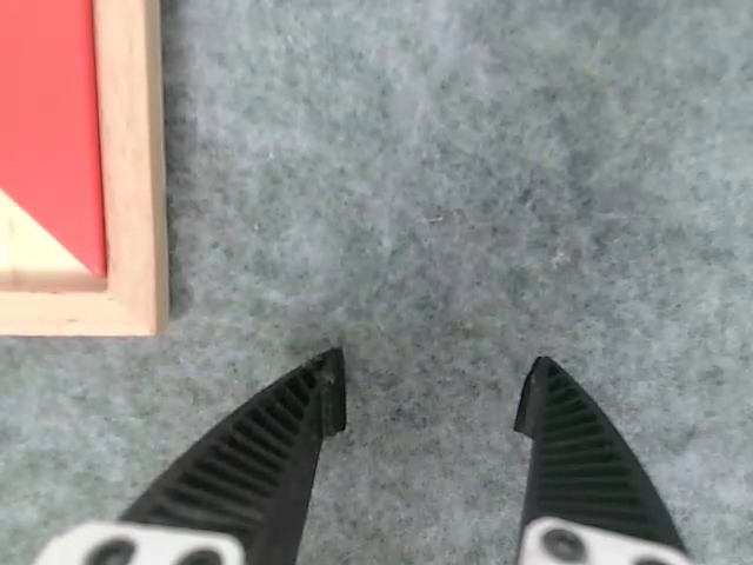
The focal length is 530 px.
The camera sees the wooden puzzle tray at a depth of 11.0 centimeters.
